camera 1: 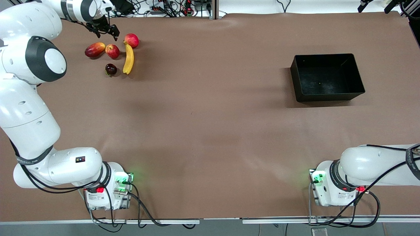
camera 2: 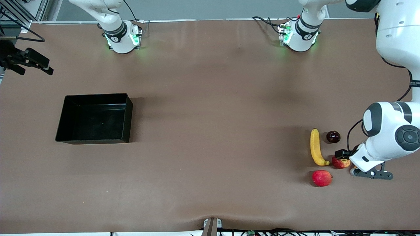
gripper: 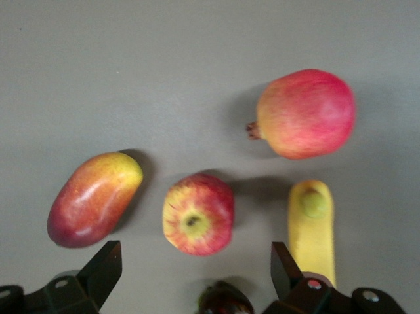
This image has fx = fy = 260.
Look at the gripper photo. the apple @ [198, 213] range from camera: 21.6 cm
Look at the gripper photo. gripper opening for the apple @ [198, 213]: 6.2 cm
